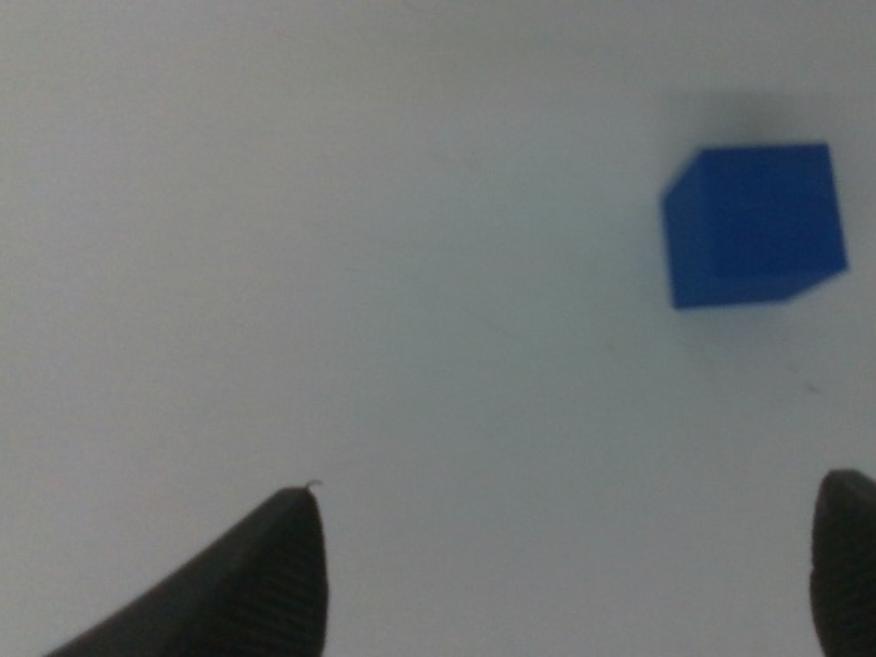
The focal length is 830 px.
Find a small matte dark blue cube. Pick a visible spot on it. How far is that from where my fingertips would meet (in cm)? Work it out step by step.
Where the fingertips would meet: at (568, 544), depth ≈ 11.9 cm
Small matte dark blue cube: at (750, 201), depth ≈ 30.7 cm
Forward = object depth - fingertip depth = 30.7 - 11.9 = 18.8 cm
Right of the fingertips ≈ 7.4 cm
Down from the fingertips ≈ -7.8 cm
Straight-line distance = sqrt(forward^2 + right^2 + down^2) = sqrt(18.8^2 + 7.4^2 + (-7.8)^2) = 21.7 cm
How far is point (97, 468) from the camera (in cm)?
30.4
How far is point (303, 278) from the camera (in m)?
0.33
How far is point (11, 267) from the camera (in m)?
0.32
